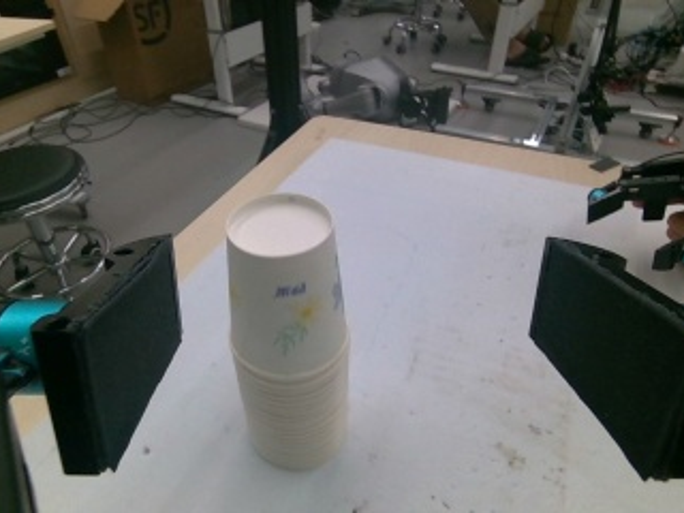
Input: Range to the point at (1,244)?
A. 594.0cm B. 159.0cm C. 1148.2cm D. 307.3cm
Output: B. 159.0cm
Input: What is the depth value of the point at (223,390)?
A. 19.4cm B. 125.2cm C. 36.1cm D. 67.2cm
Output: C. 36.1cm
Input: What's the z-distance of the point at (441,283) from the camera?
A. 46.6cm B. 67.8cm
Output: A. 46.6cm
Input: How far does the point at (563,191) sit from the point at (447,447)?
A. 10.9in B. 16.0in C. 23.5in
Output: B. 16.0in
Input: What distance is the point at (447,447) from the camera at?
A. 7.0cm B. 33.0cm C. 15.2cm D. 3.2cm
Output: B. 33.0cm
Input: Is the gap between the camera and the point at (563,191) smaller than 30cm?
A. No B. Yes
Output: A. No
